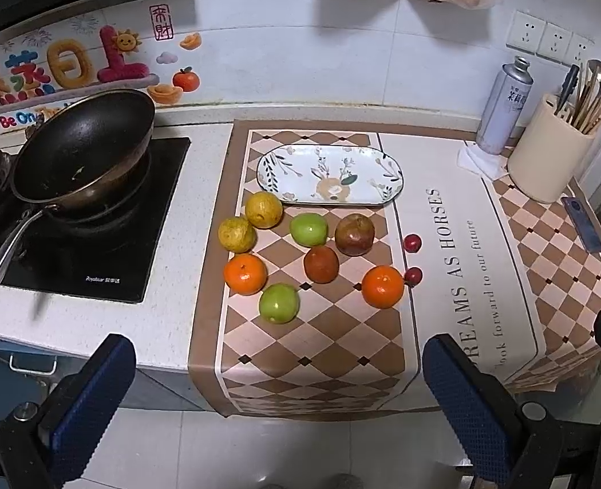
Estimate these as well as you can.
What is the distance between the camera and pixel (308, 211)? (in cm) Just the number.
62.1

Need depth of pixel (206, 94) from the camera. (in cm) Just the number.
71.9

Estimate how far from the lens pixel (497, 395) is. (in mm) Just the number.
75

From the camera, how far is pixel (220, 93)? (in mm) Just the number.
720

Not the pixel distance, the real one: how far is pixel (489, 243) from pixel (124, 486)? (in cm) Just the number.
132.4

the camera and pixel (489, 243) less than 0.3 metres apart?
No

